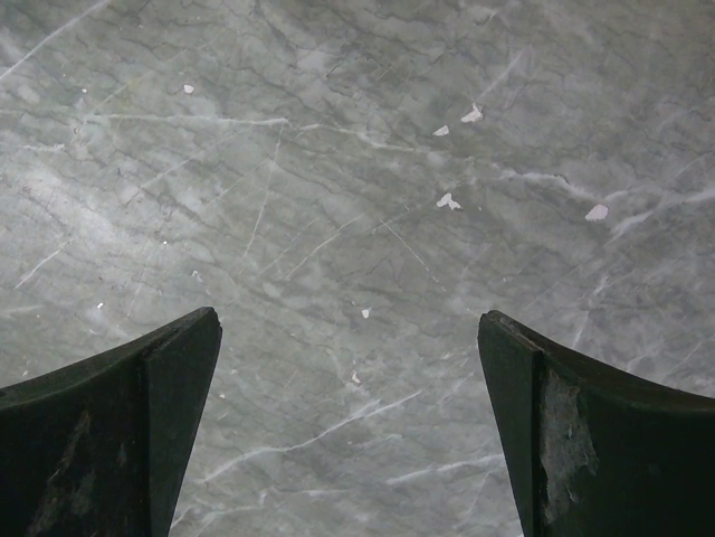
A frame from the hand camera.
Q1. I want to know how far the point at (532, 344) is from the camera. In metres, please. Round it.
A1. 0.11 m.

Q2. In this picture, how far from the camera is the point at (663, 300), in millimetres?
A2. 221 mm.

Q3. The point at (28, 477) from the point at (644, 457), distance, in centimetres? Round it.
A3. 9 cm.

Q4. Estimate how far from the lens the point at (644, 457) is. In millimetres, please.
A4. 65 mm.

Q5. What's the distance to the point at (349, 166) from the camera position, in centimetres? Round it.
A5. 21 cm.

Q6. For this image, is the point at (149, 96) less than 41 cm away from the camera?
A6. Yes.

